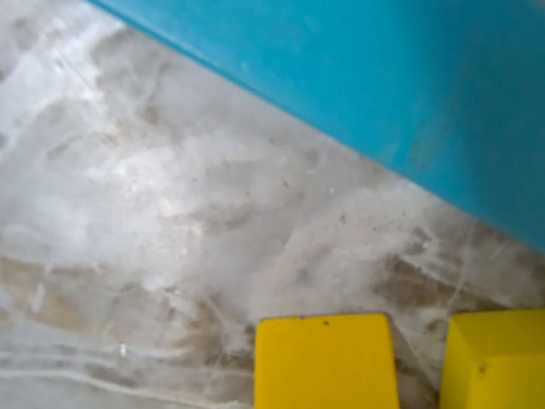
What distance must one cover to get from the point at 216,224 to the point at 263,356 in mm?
27

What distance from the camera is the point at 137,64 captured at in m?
0.077

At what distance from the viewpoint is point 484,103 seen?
0.059 meters

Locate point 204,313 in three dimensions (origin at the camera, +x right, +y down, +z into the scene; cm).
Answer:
(-1.4, 2.2, 9.0)

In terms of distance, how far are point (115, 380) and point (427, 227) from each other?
0.076 m

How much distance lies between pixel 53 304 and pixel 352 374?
0.208 ft

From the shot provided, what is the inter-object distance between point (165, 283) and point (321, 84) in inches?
2.01

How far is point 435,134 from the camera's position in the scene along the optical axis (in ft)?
0.201

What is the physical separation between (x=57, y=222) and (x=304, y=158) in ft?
0.161

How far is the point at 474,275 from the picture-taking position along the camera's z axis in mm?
83

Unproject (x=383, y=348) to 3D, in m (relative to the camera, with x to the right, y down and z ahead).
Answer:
(0.023, 0.028, 0.083)

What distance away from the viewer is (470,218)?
0.262 ft

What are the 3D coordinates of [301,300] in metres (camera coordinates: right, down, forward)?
(0.007, 0.019, 0.088)

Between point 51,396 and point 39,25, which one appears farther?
point 51,396

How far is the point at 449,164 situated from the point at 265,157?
0.034 m

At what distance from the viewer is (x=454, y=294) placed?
0.278 ft

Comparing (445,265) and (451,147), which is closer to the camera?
(451,147)

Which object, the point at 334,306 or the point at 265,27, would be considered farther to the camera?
the point at 334,306

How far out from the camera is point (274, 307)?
89mm

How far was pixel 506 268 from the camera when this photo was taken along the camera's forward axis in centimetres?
8.2

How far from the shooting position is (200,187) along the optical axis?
0.271 feet
